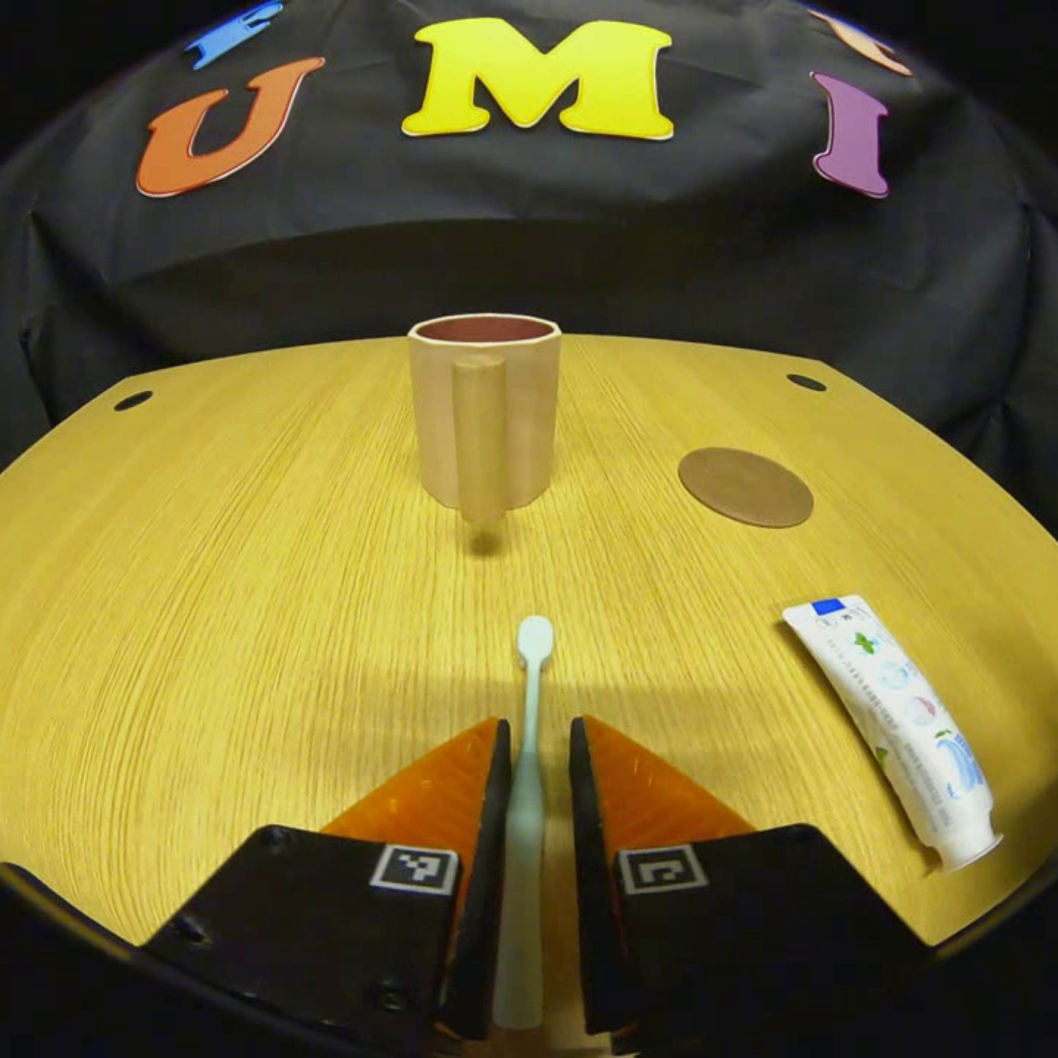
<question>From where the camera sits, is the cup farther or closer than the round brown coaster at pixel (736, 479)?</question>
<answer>closer</answer>
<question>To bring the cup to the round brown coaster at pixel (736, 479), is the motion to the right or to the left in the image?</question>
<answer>right</answer>
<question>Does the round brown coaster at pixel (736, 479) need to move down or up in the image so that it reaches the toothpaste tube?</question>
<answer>down</answer>
